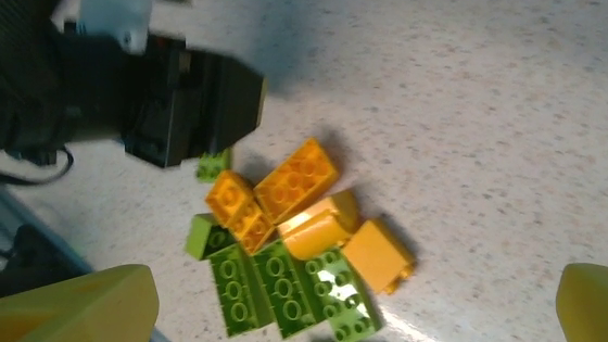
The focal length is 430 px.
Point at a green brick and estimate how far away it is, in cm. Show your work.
Location: (349, 309)
Edge pixels: (322, 254), (362, 339)
Size in pixels = √((362 - 322)² + (339 - 254)²) = 94 px
True size ≈ 6.0 cm
Distance = focal length · true size / size in pixels = 430 · 6.0 / 94 = 27.4 cm
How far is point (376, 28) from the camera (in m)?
0.314
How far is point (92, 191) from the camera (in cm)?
45.4
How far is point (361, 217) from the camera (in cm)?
30.0
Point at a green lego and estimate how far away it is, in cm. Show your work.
Location: (240, 291)
Edge pixels: (227, 247), (251, 329)
Size in pixels = √((251 - 227)² + (329 - 247)²) = 85 px
True size ≈ 6.3 cm
Distance = focal length · true size / size in pixels = 430 · 6.3 / 85 = 31.9 cm
